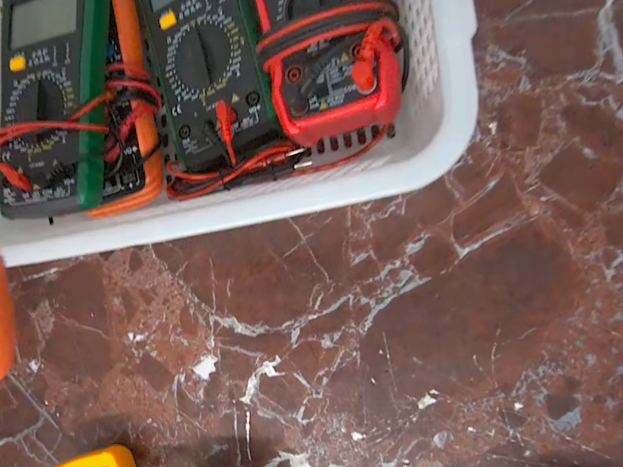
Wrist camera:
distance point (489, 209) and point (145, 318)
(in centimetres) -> approx 26.4 centimetres
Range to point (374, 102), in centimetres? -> 31.2 centimetres from the camera.
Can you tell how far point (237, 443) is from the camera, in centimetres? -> About 39.4 centimetres from the camera.
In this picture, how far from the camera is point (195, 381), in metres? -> About 0.405 metres.
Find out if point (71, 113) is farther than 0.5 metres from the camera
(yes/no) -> no
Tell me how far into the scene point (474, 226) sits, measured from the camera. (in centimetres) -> Around 35.7 centimetres.
